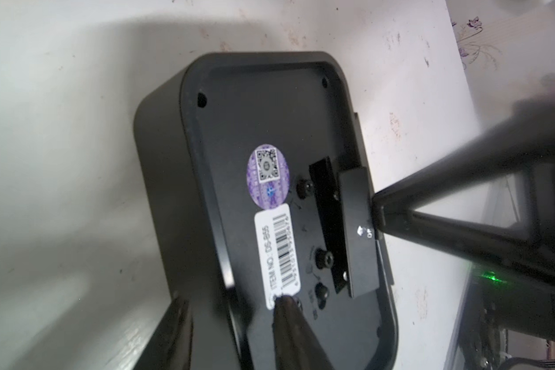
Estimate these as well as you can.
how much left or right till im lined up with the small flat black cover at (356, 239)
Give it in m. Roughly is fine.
right: 0.05 m
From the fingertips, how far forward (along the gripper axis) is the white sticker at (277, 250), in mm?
19 mm
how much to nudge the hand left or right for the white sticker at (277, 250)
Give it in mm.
right: 15 mm
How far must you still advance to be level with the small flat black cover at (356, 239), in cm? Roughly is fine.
4 cm
